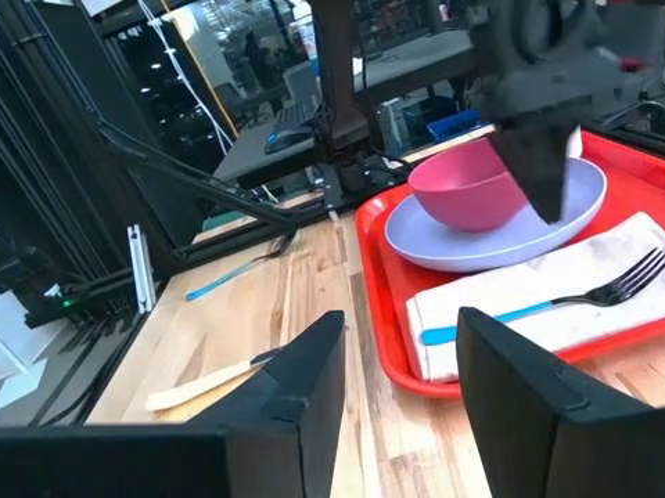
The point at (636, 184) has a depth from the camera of 48.8 centimeters.
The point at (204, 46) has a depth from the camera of 366.8 centimeters.
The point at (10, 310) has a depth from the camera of 300.6 centimeters.
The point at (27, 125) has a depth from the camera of 240.2 centimeters.
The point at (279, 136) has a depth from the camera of 113.1 centimeters.
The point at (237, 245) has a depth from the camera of 78.8 centimeters.
